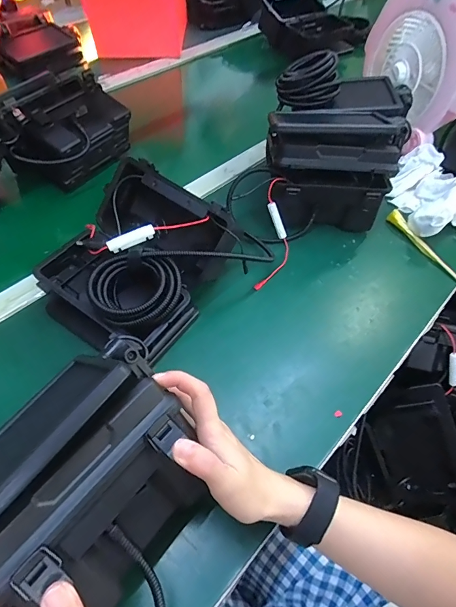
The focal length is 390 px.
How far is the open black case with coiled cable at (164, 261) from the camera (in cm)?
49.5
